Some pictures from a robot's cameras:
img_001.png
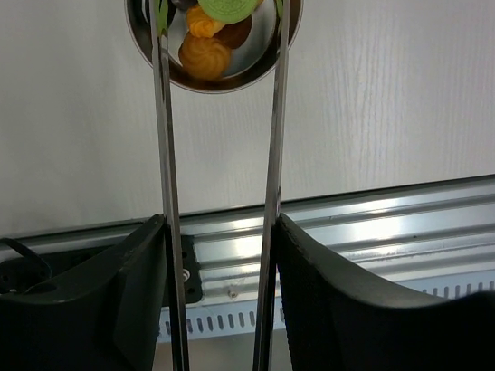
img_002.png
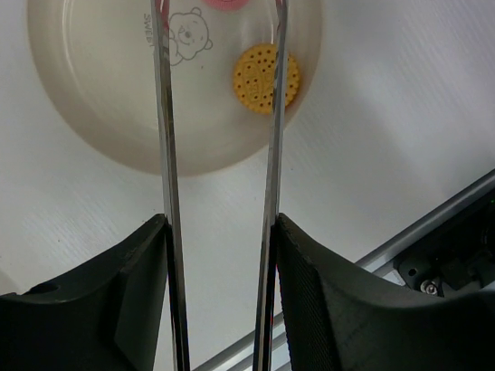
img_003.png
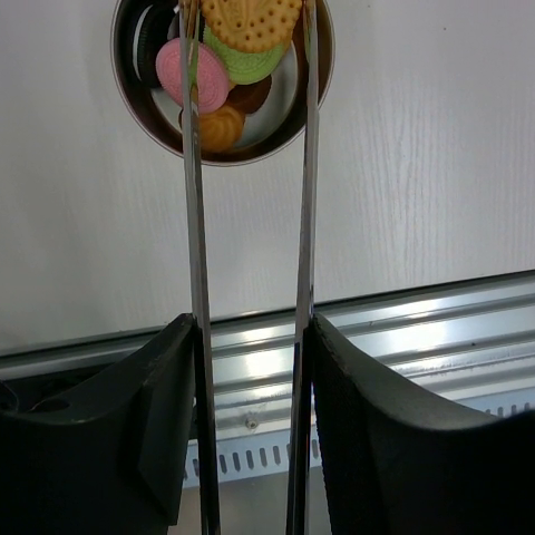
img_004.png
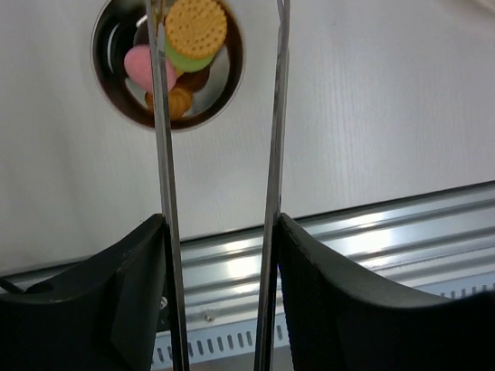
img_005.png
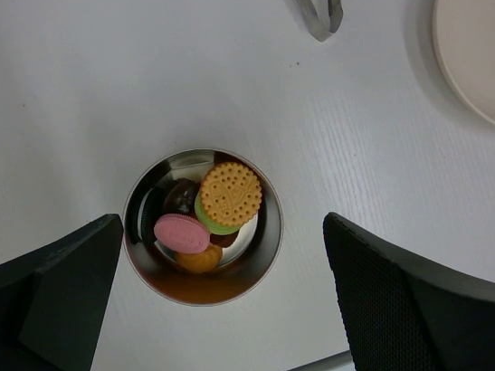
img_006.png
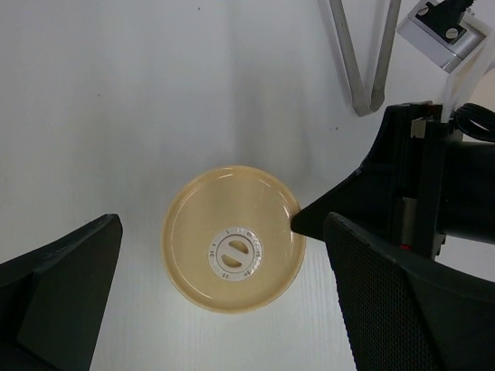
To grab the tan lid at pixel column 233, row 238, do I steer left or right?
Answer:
Right
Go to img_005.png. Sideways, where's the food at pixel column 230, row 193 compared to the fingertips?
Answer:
Right 8 mm
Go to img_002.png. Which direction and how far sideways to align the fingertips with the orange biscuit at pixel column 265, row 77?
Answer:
Right 31 mm
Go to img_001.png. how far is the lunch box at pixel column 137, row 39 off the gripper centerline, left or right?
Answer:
Left 56 mm
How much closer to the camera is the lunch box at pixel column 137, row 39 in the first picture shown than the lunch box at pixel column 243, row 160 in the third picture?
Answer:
42 mm
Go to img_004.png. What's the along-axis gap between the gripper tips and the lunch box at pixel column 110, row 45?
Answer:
169 mm
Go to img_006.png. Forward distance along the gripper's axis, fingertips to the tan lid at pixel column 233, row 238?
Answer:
60 mm
